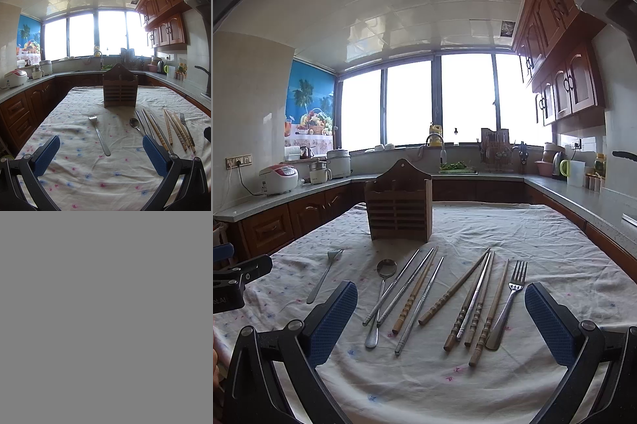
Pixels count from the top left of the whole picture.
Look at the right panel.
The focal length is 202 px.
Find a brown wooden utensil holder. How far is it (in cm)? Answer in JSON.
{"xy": [400, 206], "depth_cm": 43.0}
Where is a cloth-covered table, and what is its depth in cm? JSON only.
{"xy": [583, 261], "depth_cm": 31.6}
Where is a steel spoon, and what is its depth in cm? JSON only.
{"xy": [386, 268], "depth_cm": 32.8}
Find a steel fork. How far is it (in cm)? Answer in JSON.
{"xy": [323, 278], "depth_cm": 29.8}
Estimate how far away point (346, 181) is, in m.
1.537
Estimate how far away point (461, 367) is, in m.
0.156
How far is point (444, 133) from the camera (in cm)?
203.0
